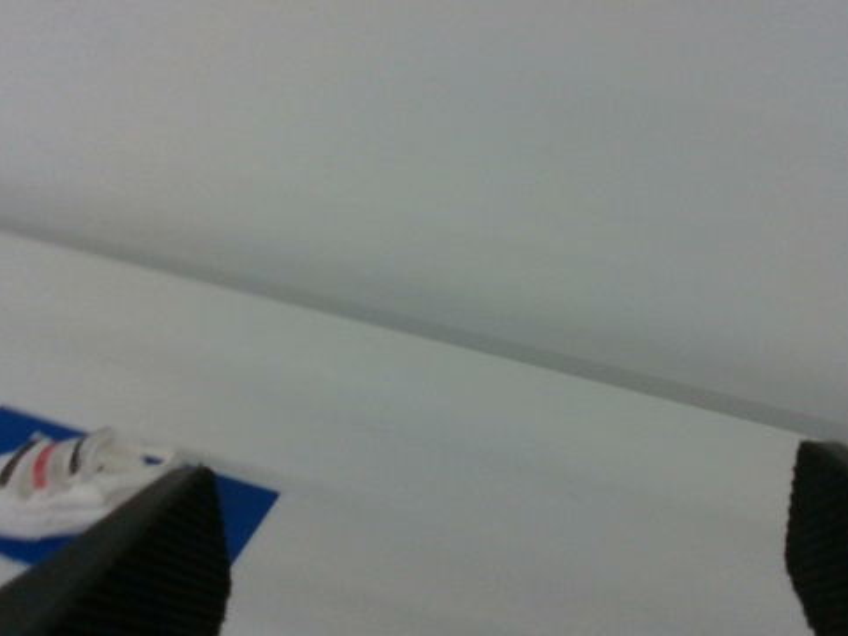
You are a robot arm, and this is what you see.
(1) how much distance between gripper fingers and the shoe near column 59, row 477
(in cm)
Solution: 39.4
